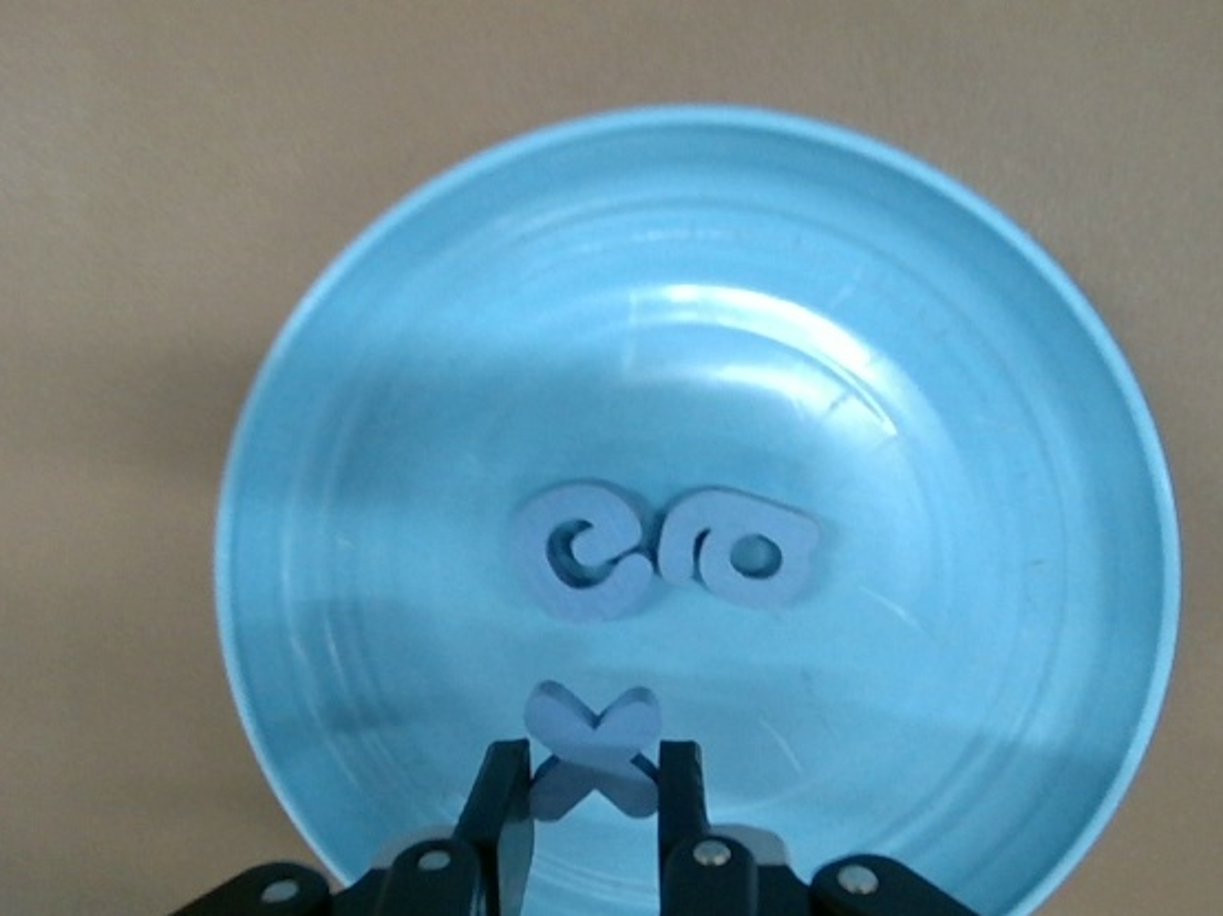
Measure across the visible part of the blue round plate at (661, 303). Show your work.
True span ≈ 19.1 cm
Opposite edges: (228, 473), (1175, 536)
Span in pixels = √((1175 - 228)² + (536 - 473)²) = 949 px
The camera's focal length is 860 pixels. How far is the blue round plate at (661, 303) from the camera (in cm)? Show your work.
Distance = focal length · true span / span in pixels = 860 · 19.1 / 949 = 17.3 cm
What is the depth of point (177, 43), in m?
0.186
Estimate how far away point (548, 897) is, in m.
0.200
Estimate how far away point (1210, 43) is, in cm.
17.4
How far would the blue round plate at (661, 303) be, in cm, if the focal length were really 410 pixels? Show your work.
Distance = focal length · true span / span in pixels = 410 · 19.1 / 949 = 8.3 cm
